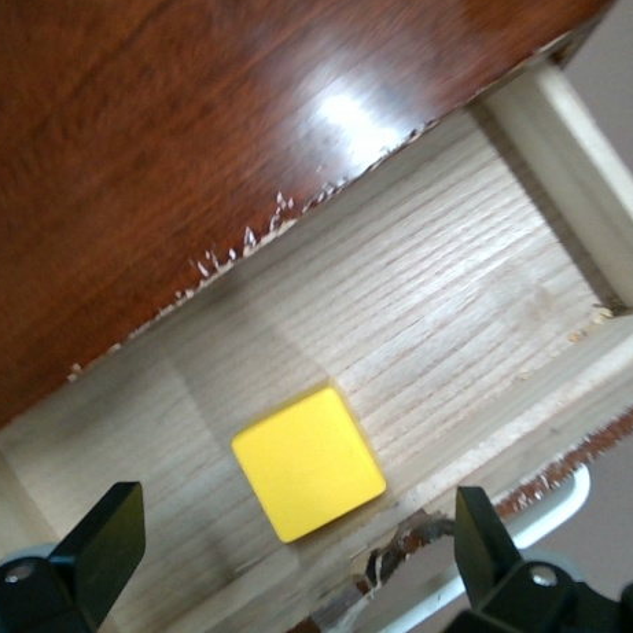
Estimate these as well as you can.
### Because of the drawer @ x=499, y=302, which side of the frame is the safe lane, left or right?
Left.

### If this photo were printed as a transparency, would the drawer @ x=499, y=302 appear on the right or left when viewed face-down?
Left.

